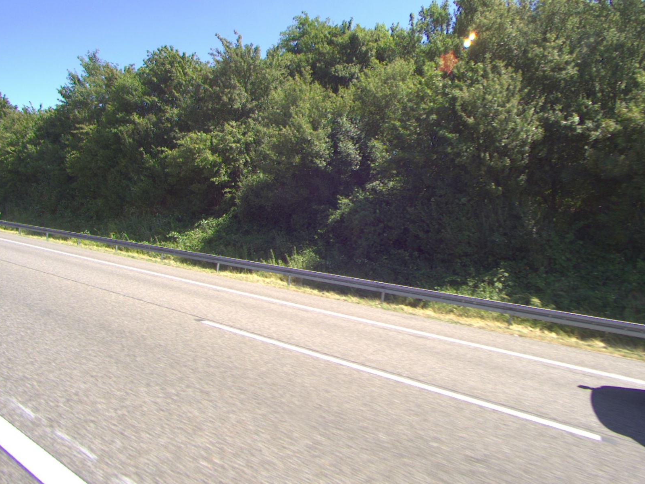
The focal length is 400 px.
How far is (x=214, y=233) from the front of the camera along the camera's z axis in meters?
24.0

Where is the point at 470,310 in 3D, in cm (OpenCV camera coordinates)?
(511, 228, 1354)

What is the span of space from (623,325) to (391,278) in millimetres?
8335

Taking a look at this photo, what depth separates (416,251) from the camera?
1762 cm

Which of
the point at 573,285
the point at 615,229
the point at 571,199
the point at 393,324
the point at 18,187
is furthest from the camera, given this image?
the point at 18,187

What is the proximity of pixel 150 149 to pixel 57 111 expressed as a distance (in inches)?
582

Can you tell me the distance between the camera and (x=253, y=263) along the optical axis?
1962 centimetres

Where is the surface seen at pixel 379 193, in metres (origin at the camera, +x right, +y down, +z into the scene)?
(2.85, -2.33, 19.85)

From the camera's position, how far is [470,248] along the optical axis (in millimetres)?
16300

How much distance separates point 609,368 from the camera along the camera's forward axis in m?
7.70

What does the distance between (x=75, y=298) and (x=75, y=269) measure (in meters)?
5.56

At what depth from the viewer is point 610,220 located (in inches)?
611

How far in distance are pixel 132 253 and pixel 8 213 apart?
2318 cm

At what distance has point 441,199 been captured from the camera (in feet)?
54.0

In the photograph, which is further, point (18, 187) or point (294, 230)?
point (18, 187)

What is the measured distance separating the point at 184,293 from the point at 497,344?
25.4 feet

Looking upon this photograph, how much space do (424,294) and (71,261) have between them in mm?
12765

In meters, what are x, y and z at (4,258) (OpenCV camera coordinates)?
(-10.38, 0.52, 13.23)

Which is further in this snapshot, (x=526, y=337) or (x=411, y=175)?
(x=411, y=175)

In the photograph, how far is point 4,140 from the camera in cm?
3863

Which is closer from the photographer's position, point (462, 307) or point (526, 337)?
point (526, 337)

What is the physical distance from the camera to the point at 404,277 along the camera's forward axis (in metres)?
16.4

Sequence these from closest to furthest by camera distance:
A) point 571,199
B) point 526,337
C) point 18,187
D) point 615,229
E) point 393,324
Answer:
point 393,324 → point 526,337 → point 615,229 → point 571,199 → point 18,187
